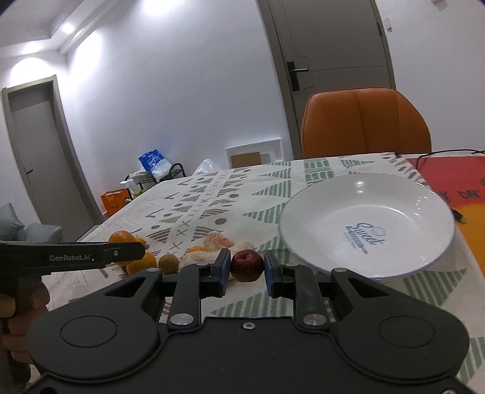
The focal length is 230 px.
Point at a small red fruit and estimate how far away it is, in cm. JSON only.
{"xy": [246, 263], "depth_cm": 12.0}
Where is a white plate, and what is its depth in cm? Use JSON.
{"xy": [379, 226], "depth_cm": 24.5}
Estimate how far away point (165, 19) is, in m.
1.40
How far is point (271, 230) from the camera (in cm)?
30.1
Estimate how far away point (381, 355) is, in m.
0.04
